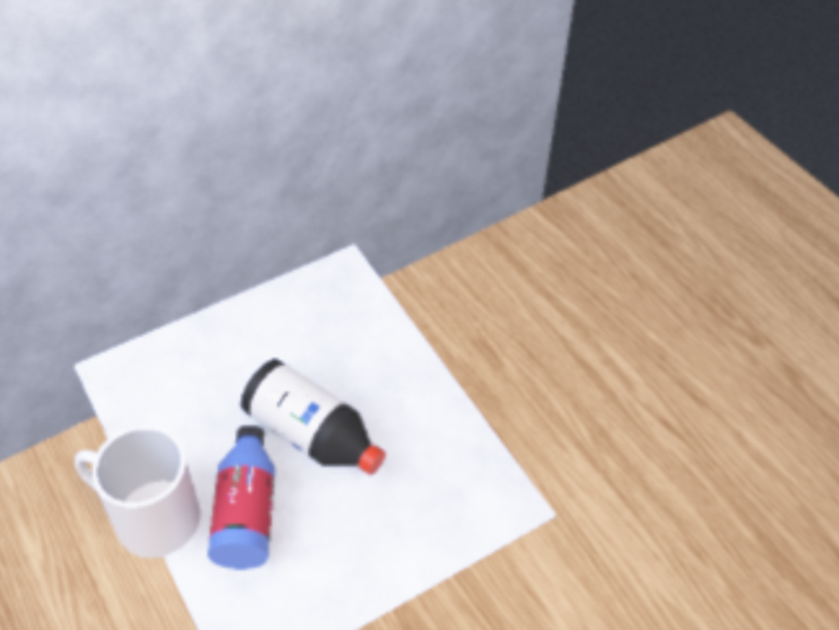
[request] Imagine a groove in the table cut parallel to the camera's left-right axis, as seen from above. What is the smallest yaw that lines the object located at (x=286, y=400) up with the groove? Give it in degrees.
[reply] 36
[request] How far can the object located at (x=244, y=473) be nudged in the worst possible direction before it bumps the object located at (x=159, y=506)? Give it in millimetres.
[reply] 17
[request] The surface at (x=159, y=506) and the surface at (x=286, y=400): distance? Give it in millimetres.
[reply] 173
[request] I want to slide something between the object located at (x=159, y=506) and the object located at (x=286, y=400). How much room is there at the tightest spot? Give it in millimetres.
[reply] 92
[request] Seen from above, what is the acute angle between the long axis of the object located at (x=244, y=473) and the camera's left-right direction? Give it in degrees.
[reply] 89
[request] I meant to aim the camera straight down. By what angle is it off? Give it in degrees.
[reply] 38
